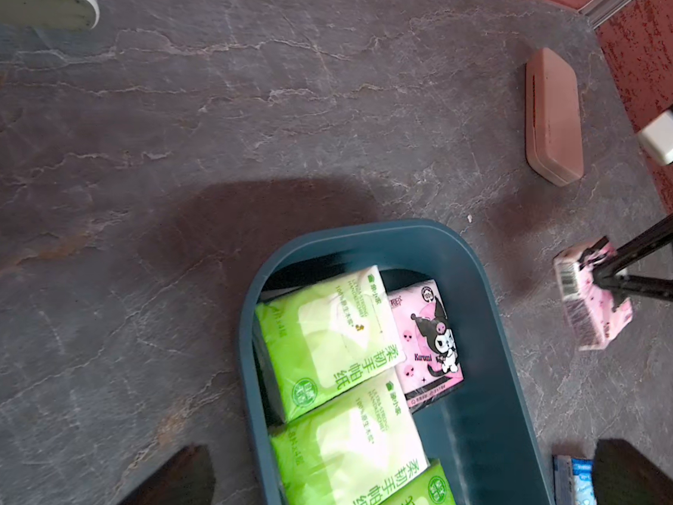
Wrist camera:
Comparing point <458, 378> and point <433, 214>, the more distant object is point <433, 214>.
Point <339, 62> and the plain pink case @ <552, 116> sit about 25.8 cm from each other.
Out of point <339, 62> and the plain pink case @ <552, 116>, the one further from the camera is the plain pink case @ <552, 116>.
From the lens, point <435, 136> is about 37.0 cm away.
